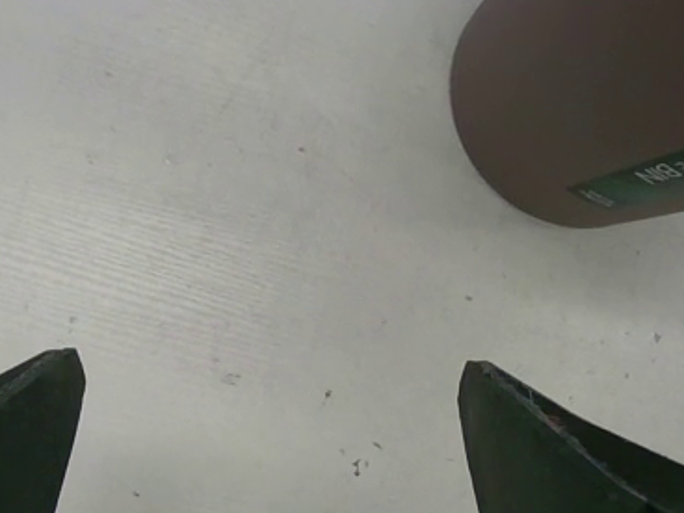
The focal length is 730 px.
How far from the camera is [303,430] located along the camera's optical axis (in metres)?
0.382

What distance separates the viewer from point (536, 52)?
13.34 inches

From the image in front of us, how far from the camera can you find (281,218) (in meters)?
0.396

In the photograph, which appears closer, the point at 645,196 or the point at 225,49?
the point at 645,196

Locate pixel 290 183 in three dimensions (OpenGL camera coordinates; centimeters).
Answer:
(-2.8, 4.0, -40.0)

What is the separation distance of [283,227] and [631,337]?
0.218m

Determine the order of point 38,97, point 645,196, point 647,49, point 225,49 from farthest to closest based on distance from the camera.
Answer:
point 225,49
point 38,97
point 645,196
point 647,49

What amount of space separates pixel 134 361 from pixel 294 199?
121 millimetres

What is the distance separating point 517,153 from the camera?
38.8 cm

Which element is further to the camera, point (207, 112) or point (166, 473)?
point (207, 112)

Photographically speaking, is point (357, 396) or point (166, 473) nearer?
point (166, 473)

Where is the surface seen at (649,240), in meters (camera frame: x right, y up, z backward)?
(0.186, 0.009, -0.456)

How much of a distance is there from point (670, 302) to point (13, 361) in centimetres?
37.6

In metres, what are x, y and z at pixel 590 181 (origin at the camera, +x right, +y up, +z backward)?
(0.118, 0.036, -0.358)

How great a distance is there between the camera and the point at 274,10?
413 mm

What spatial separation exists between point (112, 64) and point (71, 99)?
0.029 metres

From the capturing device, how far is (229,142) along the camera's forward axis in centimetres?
39.5

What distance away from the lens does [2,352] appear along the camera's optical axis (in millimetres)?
347

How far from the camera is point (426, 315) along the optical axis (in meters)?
0.410

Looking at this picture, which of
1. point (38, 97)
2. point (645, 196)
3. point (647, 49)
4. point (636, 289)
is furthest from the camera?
point (636, 289)

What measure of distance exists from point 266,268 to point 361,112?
0.344 ft

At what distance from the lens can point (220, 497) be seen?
0.365 meters

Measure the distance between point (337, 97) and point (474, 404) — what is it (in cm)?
30.0
